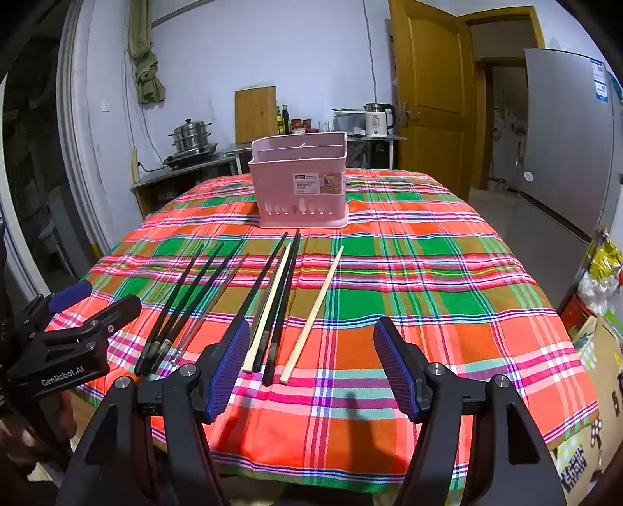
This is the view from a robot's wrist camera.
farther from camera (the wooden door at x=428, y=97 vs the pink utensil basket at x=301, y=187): wooden door
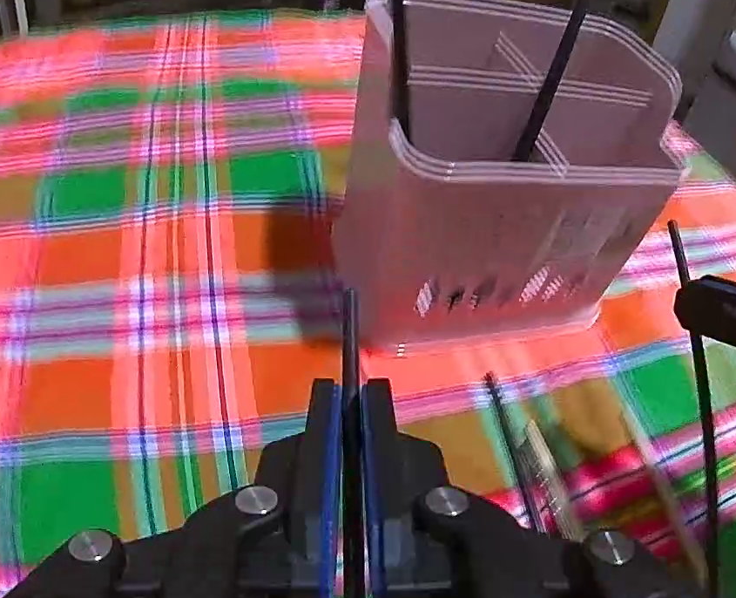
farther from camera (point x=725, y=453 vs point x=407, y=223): point x=725, y=453
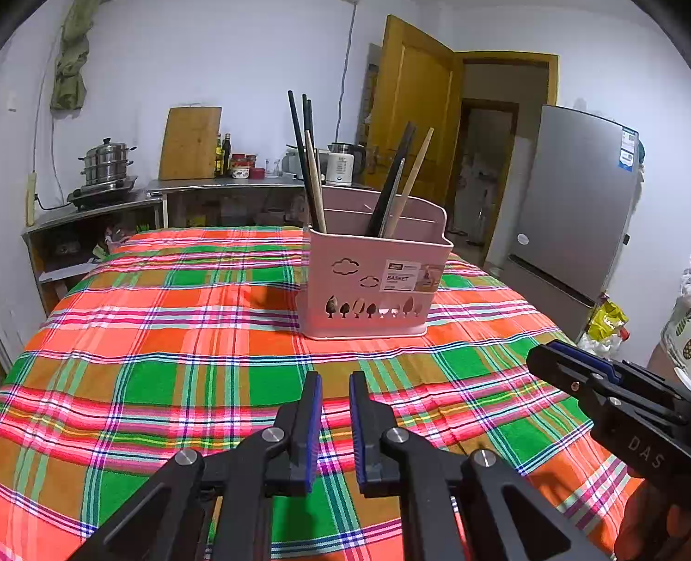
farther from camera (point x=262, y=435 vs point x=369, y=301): point x=369, y=301
